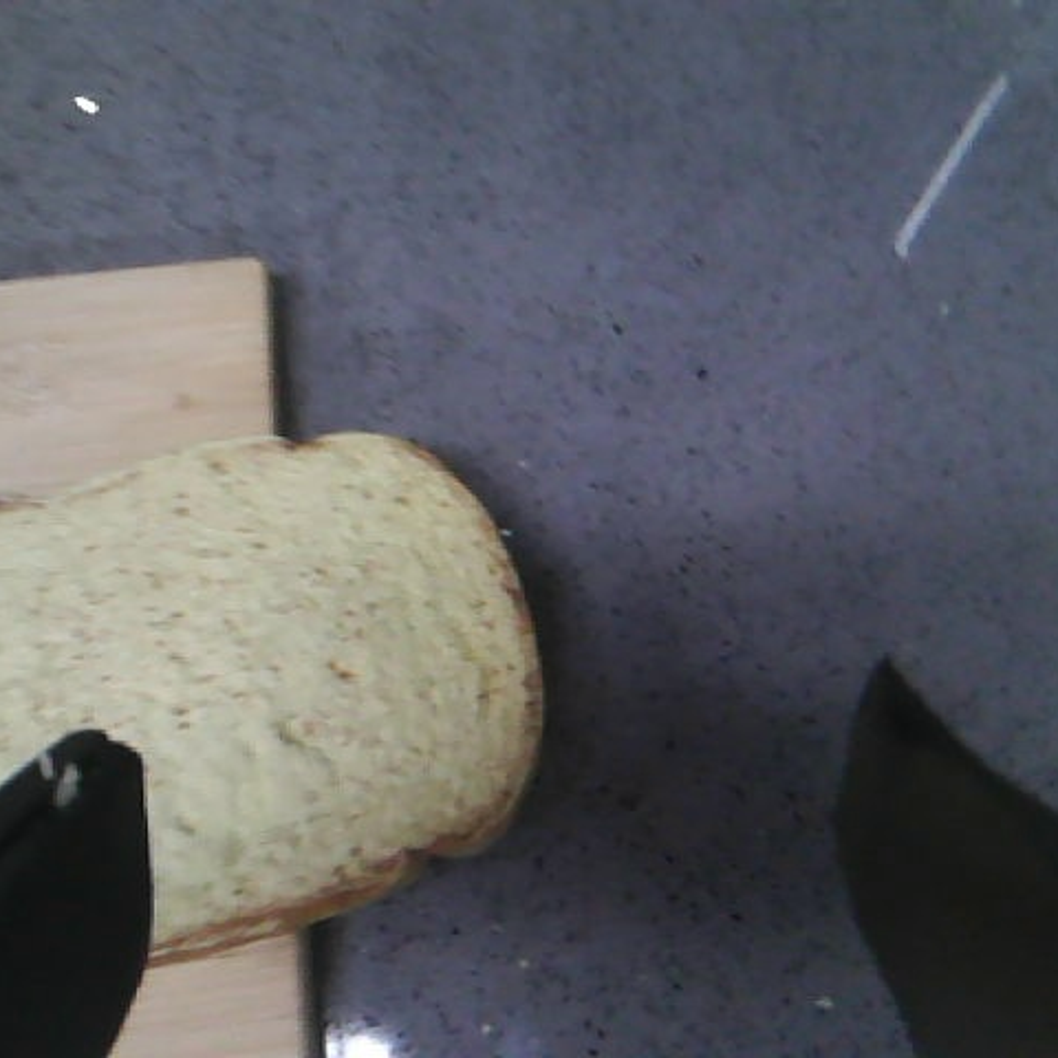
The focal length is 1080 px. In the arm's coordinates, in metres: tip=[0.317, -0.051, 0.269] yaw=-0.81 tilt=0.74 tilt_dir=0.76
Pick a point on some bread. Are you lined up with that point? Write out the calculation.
Bread: at (292, 622)
Where the gripper would land, going straight down: (493, 878)
Offset right in the image: about -0.046 m
Offset up in the image: about 0.055 m
Image right, in the arm's axes = (cos(yaw), sin(yaw)) = (cos(-0.81), sin(-0.81)) = (0.689, -0.724)
Image up, in the arm's axes = (-sin(yaw), cos(yaw)) = (0.724, 0.689)
Move = offset right * image right + offset up * image up = -0.046 * (0.689, -0.724) + 0.055 * (0.724, 0.689) = (0.008, 0.071) m
Target = tip + move = (0.317, -0.051) + (0.008, 0.071) = (0.325, 0.020) m
Length of the move = sqrt(0.008^2 + 0.071^2) = 0.071 m
Lined up (within 0.02 m)? 0.071 >= 0.02, so no
